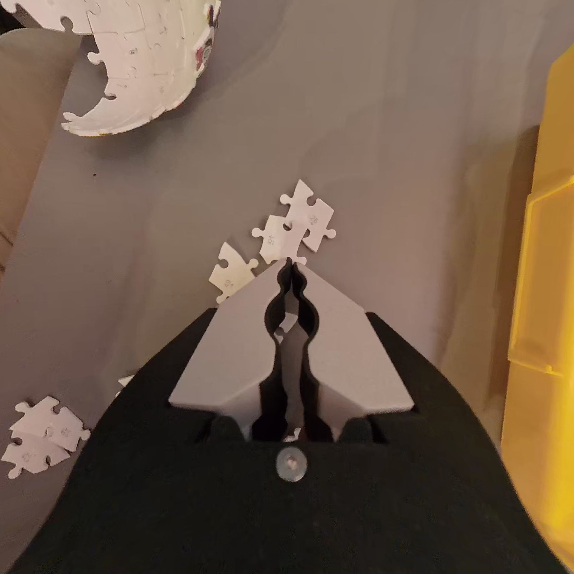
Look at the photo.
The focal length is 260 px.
Question: Which lies at the greater depth: the spot at [100, 91] or the spot at [259, 400]?
Options: the spot at [100, 91] | the spot at [259, 400]
Answer: the spot at [100, 91]

Question: For this image, determine the depth of the spot at [469, 203].
Options: 58.1 centimeters | 14.8 centimeters | 29.4 centimeters
Answer: 14.8 centimeters

Question: Let me know whether the spot at [49, 484] is farther from the camera than 31 centimeters.
Options: No | Yes
Answer: No

Question: Give me the range from the camera to the spot at [127, 41].
Options: 15.2 centimeters | 7.2 centimeters
Answer: 15.2 centimeters

